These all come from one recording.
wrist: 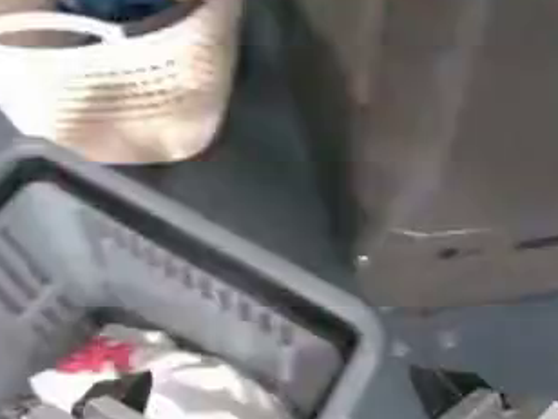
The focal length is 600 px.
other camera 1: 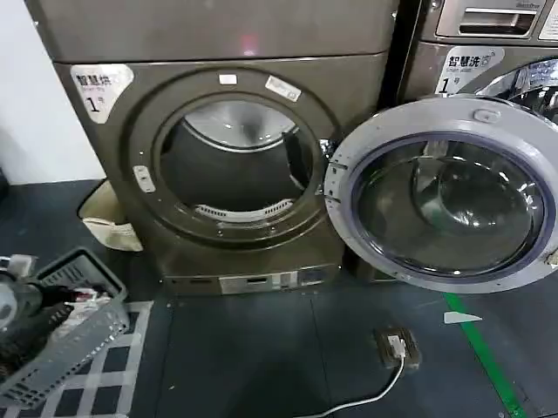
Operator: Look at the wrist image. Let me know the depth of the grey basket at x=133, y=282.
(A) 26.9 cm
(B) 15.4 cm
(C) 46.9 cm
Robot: C
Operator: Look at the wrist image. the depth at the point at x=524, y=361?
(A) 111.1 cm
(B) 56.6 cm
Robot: B
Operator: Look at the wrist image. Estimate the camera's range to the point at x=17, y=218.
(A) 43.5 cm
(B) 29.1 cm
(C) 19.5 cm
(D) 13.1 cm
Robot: A
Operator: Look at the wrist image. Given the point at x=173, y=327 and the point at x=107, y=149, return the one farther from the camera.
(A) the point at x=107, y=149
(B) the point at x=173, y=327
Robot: A
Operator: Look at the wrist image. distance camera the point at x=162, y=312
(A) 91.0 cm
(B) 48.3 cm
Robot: B
